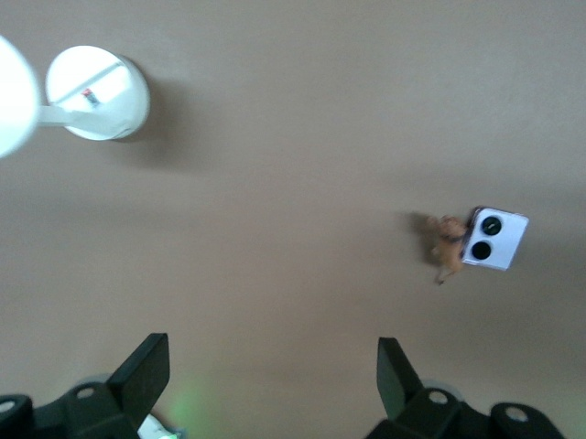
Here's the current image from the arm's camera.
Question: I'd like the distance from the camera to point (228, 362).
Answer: Roughly 615 millimetres.

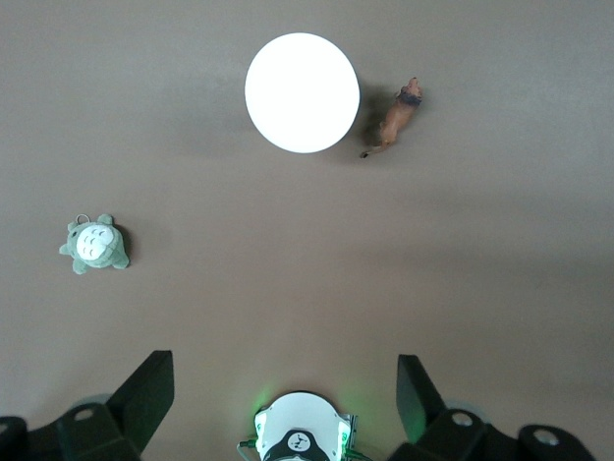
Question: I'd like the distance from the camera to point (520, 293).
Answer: Roughly 652 millimetres.

